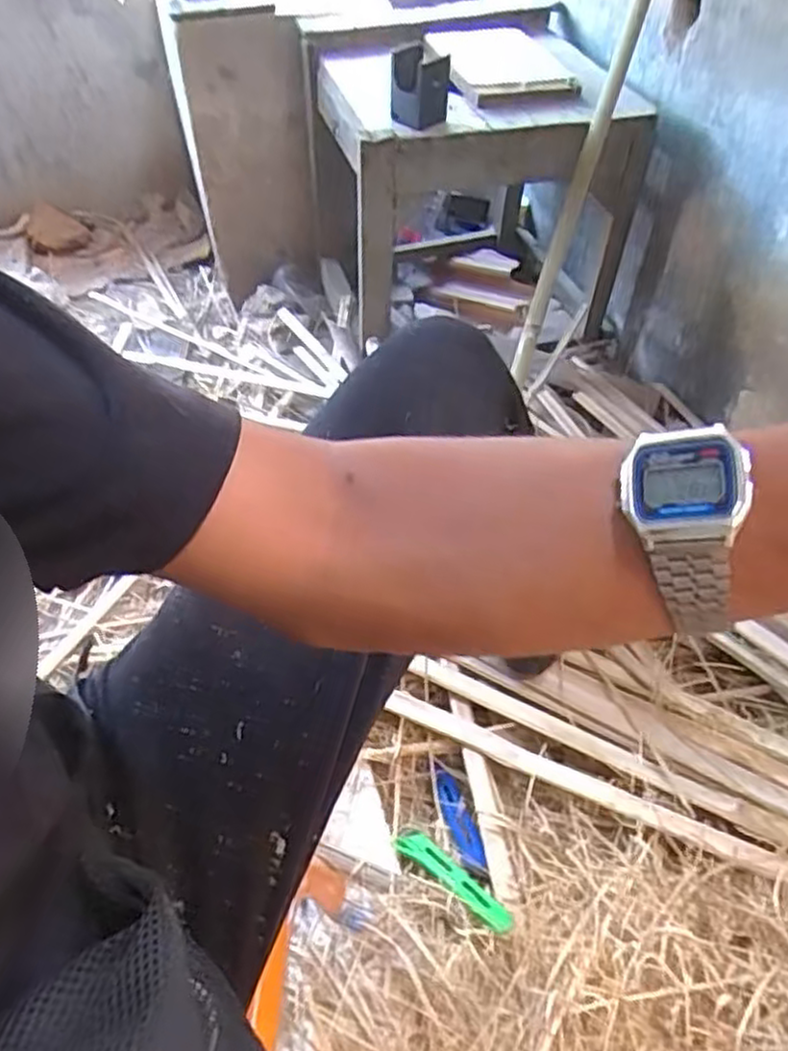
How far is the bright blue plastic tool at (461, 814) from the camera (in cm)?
74.5
